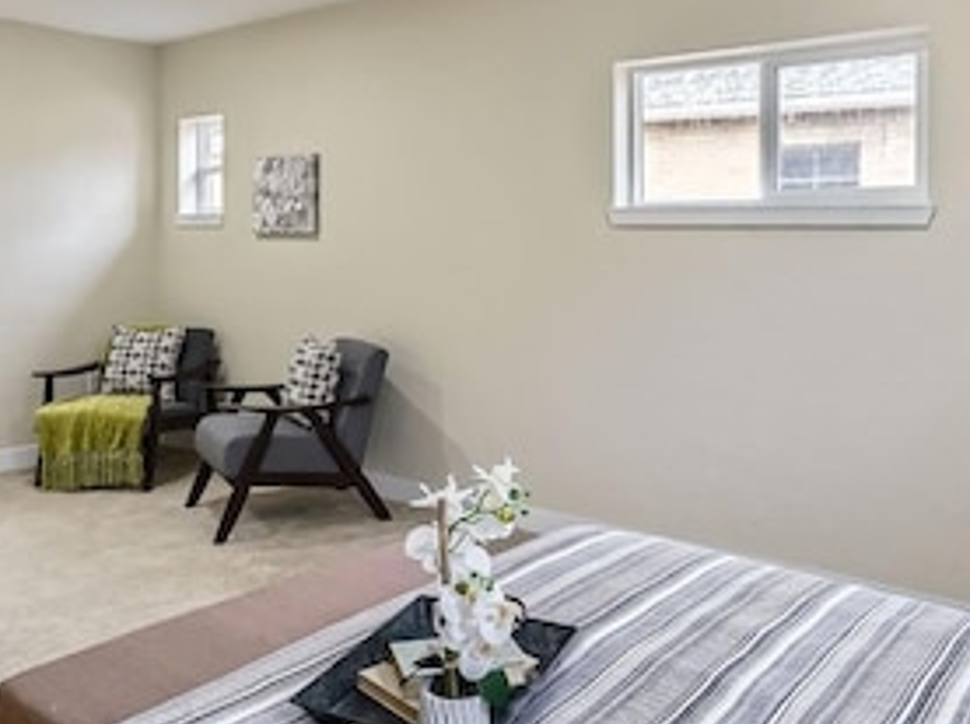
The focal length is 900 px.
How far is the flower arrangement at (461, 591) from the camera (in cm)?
140.9
